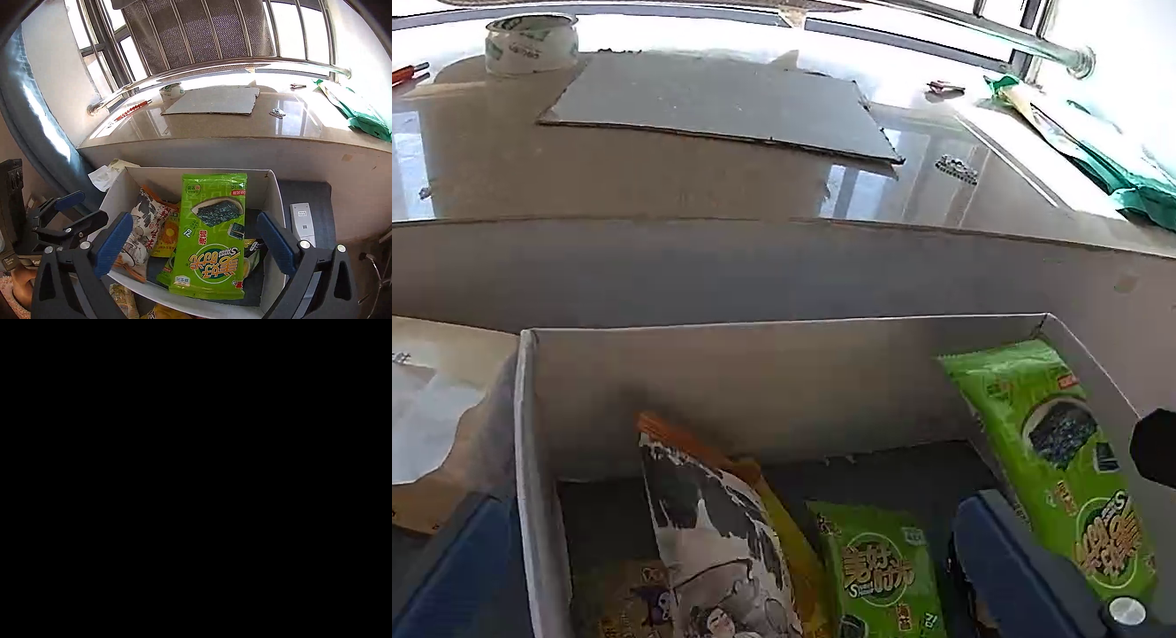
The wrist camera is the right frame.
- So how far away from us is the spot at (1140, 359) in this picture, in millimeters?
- 549 mm
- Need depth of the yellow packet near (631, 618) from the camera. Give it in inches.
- 8.4 in
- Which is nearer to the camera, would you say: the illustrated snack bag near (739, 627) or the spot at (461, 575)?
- the spot at (461, 575)
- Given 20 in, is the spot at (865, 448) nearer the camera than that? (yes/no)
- yes
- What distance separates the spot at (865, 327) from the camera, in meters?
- 0.257 m
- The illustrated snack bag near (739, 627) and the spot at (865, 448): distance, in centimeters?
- 17.7 cm
